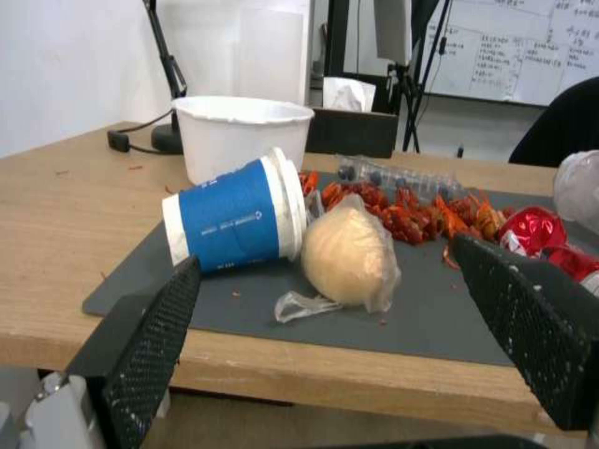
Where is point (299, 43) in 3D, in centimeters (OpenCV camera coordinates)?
(0.3, -32.2, 71.4)

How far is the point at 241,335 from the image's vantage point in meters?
0.237

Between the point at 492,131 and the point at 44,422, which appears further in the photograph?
the point at 492,131

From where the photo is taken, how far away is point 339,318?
259mm

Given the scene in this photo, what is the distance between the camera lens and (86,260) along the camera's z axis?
304 millimetres

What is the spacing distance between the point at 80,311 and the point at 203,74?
64.9 centimetres

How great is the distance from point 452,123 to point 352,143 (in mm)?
2344

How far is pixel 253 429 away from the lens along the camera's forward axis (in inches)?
41.25

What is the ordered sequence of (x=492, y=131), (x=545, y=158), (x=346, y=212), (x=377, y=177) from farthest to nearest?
1. (x=492, y=131)
2. (x=545, y=158)
3. (x=377, y=177)
4. (x=346, y=212)

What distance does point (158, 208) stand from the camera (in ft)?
1.356

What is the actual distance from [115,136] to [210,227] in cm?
45.6

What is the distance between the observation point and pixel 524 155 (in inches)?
65.86

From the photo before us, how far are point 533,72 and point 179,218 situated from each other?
117.15 inches

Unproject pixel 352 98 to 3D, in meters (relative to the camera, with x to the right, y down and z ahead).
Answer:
(0.132, -0.234, 0.741)

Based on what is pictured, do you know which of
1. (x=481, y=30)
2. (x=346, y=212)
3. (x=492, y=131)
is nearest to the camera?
(x=346, y=212)

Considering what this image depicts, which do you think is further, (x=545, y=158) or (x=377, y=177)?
(x=545, y=158)

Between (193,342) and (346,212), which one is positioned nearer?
(193,342)

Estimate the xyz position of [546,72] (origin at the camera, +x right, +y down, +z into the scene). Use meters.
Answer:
(1.933, -0.898, 2.337)

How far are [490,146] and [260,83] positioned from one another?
2674mm

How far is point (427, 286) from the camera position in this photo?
308 millimetres

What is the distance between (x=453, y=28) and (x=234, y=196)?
259.2cm

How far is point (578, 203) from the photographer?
449 millimetres

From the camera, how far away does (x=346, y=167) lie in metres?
0.497
